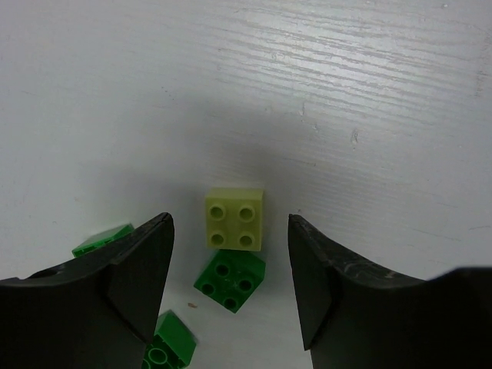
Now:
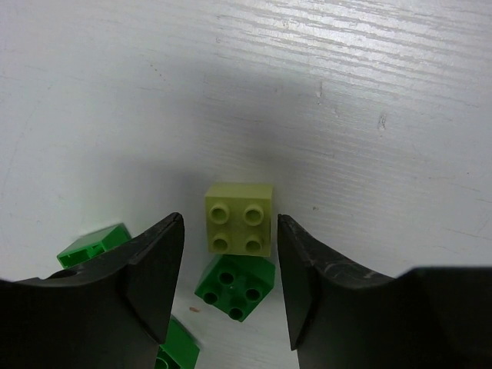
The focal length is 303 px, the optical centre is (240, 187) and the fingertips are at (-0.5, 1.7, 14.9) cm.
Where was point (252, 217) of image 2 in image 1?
[245, 215]
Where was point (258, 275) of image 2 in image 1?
[250, 267]
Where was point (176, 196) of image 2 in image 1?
[178, 199]
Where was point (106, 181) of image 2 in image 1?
[117, 187]
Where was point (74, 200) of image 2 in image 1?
[88, 203]
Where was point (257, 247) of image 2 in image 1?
[249, 241]
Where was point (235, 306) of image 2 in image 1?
[229, 296]
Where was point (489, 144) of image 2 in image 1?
[443, 156]
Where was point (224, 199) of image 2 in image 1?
[221, 200]
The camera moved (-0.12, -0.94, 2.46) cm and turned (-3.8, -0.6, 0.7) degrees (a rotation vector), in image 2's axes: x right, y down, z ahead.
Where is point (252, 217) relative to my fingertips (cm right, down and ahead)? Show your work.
Match in image 1: (245, 215)
Lens distortion: small
With the camera's turn undone = (245, 215) rotated by (3.8, 0.6, -0.7) degrees = (248, 195)
Disparity in y = 195 - 217 = -22 px
Pixels from centre = 195 - 187 = 8 px
Depth = (focal length · move down - pixels from centre · move ahead) / disparity = (303 · (-0.94) - 8 · 2.46) / (-22) = (-284.82 - 19.68) / (-22) = -304.5 / (-22) = 13.8 cm
Right of the camera = (x - centre x) · depth / focal length = (252 - 240) · 13.8 / 303 = 0.5 cm
Down from the camera = (y - centre y) · depth / focal length = (217 - 187) · 13.8 / 303 = 1.4 cm
Offset = (right, down, depth) - fingertips = (0.5, 1.4, 13.8) - (-0.5, 1.7, 14.9) = (1.0, -0.3, -1.1) cm
Between the fingers? yes
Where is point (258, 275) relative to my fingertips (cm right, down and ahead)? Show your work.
Match in image 1: (250, 267)
Lens distortion: small
With the camera's turn undone = (250, 267) rotated by (3.8, 0.6, -0.7) degrees = (254, 246)
Disparity in y = 246 - 275 = -29 px
Pixels from centre = 246 - 187 = 59 px
Depth = (focal length · move down - pixels from centre · move ahead) / disparity = (303 · (-0.94) - 59 · 2.46) / (-29) = (-284.82 - 145.14) / (-29) = -429.96 / (-29) = 14.8 cm
Right of the camera = (x - centre x) · depth / focal length = (258 - 240) · 14.8 / 303 = 0.9 cm
Down from the camera = (y - centre y) · depth / focal length = (275 - 187) · 14.8 / 303 = 4.3 cm
Offset = (right, down, depth) - fingertips = (0.9, 4.3, 14.8) - (-0.5, 1.7, 14.9) = (1.4, 2.6, -0.1) cm
Between the fingers? maybe
